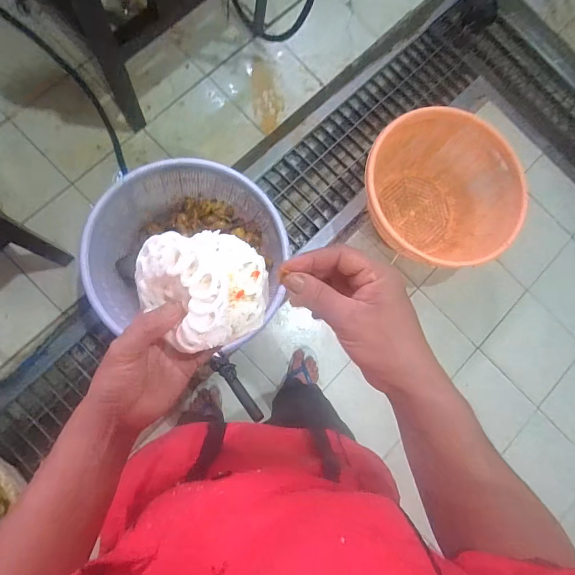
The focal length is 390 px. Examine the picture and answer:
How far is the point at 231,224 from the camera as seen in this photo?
1161mm

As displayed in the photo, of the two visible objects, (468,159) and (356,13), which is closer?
(468,159)

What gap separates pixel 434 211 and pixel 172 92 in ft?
3.395

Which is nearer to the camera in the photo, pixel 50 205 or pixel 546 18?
pixel 50 205

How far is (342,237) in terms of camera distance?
4.700 feet

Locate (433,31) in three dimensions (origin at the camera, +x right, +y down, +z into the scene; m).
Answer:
(0.589, -1.038, 1.608)

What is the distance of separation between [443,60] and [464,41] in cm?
12.3

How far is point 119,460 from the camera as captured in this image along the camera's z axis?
340 millimetres

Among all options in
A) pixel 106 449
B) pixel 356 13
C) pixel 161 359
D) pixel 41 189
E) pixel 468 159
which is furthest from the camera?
pixel 356 13

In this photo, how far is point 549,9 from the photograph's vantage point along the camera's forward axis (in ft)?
5.253

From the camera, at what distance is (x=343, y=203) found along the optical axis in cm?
148.0

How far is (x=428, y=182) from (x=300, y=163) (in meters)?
0.481

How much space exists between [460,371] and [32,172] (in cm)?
160.4

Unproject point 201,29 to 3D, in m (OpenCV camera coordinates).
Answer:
(-0.301, -0.904, 1.374)

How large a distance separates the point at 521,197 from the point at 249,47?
1086 mm

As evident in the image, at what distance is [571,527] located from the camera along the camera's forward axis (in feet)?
5.078

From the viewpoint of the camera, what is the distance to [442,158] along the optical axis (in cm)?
141.6

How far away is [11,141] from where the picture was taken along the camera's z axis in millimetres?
1371

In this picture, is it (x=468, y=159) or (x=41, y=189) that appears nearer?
(x=41, y=189)

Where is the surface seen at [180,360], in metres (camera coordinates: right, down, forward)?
(-0.104, 0.071, 0.376)

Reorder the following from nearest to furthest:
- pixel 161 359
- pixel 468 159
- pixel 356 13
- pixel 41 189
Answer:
pixel 161 359 → pixel 41 189 → pixel 468 159 → pixel 356 13

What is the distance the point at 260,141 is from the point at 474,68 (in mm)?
1036

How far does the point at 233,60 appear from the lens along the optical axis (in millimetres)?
1428
